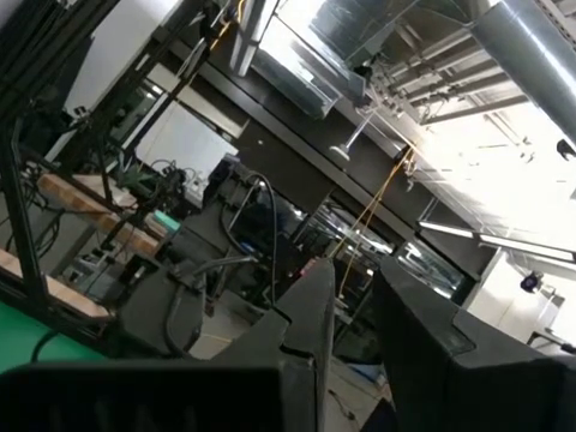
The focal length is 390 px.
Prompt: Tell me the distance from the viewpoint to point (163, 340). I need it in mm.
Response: Roughly 378 millimetres from the viewpoint.

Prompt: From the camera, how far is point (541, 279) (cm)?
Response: Depth: 445.9 centimetres.

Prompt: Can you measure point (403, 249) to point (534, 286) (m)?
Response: ~1.638 metres

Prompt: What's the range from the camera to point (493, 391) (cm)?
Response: Estimated at 4.4 centimetres.

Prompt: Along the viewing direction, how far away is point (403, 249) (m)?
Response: Somewhere near 4.901 metres.

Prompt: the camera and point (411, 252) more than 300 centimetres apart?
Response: Yes.

